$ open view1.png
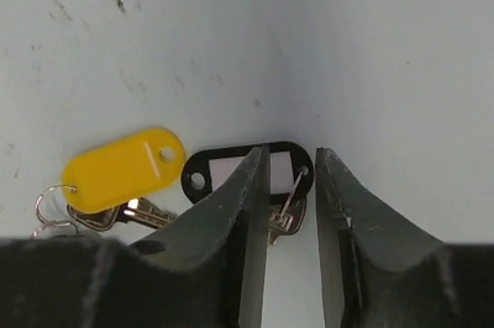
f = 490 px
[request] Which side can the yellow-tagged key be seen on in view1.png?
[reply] left
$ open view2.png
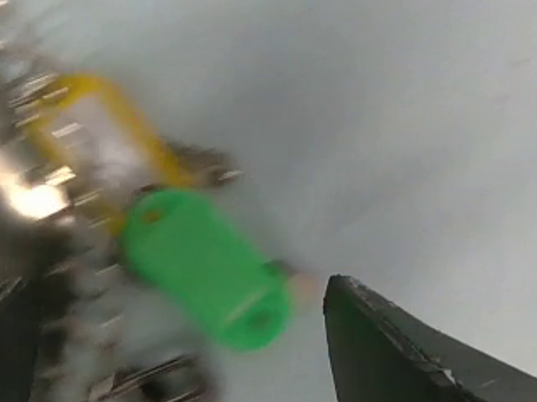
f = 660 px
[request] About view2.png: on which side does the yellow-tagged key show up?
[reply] left
